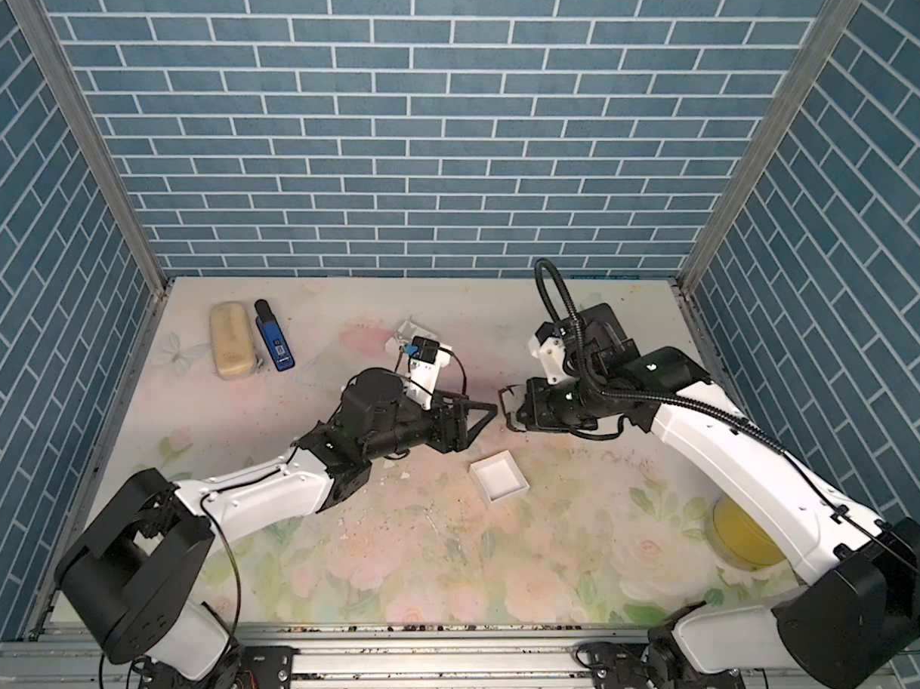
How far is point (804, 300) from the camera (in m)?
0.923
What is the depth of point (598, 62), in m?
0.907
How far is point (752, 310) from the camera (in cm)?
105.6
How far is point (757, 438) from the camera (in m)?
0.490
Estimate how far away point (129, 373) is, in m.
1.136
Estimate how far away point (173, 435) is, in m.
0.993
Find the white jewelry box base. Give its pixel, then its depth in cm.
(499, 476), 94.6 cm
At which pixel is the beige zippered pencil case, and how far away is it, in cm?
(233, 356), 105.1 cm
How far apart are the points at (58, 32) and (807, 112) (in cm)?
121.0
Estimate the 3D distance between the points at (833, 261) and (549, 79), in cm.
52.9
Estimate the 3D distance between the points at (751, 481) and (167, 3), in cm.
96.9
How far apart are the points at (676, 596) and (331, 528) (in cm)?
53.5
